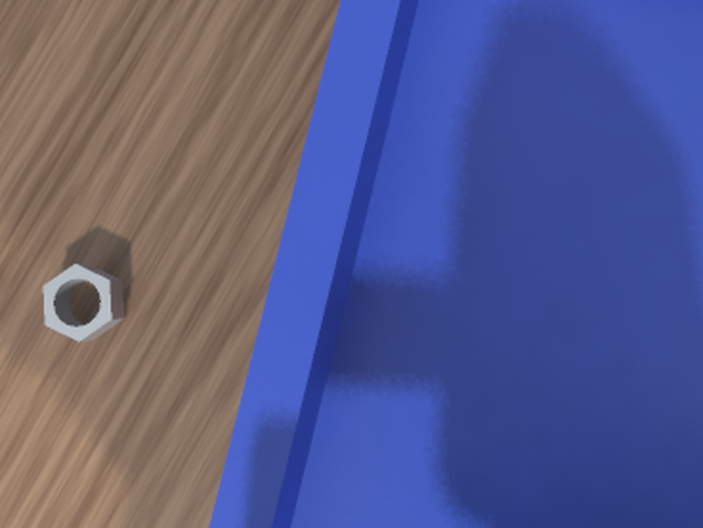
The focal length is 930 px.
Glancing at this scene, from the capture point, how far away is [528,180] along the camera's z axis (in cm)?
13.2

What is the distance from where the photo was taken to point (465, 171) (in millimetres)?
133

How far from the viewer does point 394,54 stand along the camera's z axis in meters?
0.124

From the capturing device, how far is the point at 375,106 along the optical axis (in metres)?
0.119

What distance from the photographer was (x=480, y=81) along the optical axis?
0.133 m

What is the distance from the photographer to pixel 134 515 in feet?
0.463

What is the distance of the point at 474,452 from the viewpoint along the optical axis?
0.131m

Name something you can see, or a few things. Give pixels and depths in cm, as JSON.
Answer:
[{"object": "tray", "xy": [629, 222], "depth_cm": 12.9}, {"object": "nut", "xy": [62, 297], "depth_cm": 14.1}]
